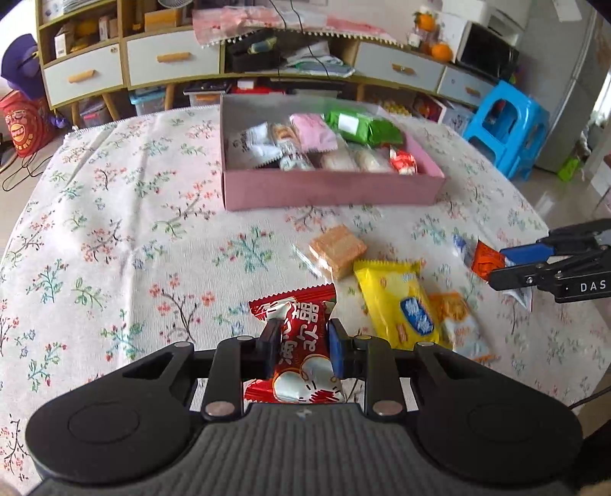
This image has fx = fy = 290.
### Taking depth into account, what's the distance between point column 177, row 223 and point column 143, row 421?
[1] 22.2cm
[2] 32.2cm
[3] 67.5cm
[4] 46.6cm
1

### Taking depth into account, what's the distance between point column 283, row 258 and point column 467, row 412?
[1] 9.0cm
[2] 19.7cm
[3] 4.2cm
2

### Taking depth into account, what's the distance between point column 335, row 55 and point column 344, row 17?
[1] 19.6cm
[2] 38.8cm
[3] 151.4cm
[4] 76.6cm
1

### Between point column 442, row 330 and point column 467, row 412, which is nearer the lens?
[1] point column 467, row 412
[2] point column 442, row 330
1

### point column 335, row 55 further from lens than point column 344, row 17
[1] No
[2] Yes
2

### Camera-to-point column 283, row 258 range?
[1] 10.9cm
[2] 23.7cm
2

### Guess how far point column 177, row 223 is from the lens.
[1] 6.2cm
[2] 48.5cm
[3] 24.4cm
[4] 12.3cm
3

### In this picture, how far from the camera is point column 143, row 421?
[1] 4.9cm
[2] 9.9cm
1

